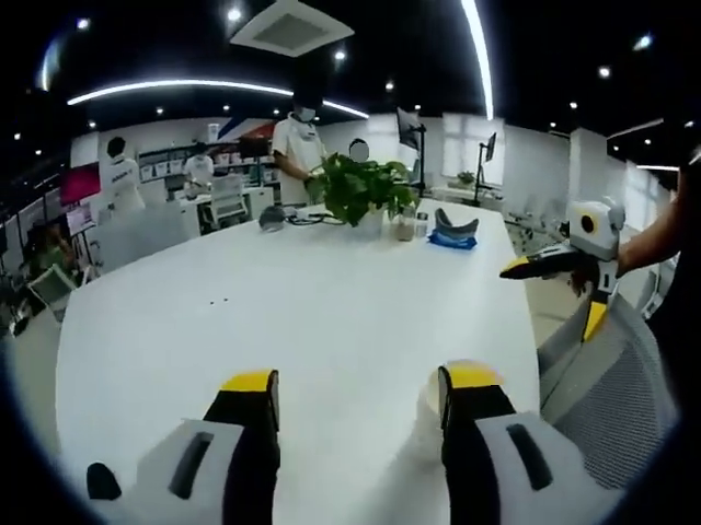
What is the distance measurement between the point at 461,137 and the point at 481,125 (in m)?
0.635

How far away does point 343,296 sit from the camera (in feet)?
1.571

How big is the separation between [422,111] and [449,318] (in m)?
6.231

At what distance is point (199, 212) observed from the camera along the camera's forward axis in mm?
2485

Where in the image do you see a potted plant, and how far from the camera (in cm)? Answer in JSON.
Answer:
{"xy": [356, 186], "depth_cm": 70.4}

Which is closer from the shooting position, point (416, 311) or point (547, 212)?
point (416, 311)

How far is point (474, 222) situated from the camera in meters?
0.728

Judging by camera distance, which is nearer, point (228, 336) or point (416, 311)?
point (228, 336)

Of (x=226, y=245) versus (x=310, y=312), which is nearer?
(x=310, y=312)

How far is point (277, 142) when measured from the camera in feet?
4.786

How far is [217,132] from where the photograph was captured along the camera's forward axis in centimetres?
403.1

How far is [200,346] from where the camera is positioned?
30.9 centimetres

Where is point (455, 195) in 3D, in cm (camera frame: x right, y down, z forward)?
(153.6, -103.0, 324.0)

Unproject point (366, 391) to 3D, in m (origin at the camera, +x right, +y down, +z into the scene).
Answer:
(0.014, 0.167, 0.265)

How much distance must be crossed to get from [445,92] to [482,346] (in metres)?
5.397

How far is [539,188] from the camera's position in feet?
12.525

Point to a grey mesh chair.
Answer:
(613,405)

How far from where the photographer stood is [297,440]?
7.61 inches

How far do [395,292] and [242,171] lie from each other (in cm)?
543.6
